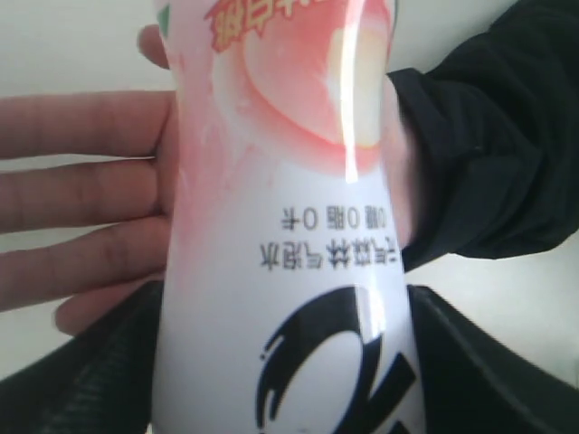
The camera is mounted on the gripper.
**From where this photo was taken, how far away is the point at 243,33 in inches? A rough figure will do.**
3 inches.

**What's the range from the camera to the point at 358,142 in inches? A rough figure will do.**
3 inches.

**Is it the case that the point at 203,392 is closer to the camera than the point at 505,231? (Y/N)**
Y.

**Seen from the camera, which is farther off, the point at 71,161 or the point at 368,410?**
The point at 71,161.

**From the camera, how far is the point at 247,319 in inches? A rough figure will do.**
3 inches.

